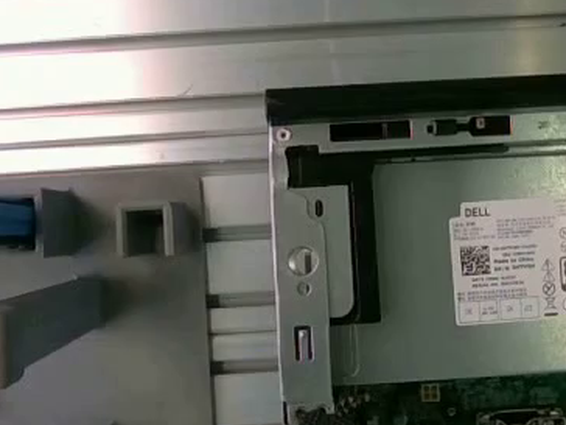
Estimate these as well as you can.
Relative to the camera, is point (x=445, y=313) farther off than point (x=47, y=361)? No
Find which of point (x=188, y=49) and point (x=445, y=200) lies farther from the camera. Between point (x=188, y=49) and point (x=445, y=200), the one lying at greater depth is point (x=188, y=49).
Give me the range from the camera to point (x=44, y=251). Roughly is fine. The distance from the camera to point (x=44, y=251) is 13 inches.
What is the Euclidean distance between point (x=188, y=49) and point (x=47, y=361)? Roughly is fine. From point (x=188, y=49) to point (x=47, y=361) it is 8 inches.
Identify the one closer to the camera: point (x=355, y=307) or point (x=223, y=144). Looking at point (x=355, y=307) and point (x=223, y=144), what sits nearer the lens is point (x=355, y=307).
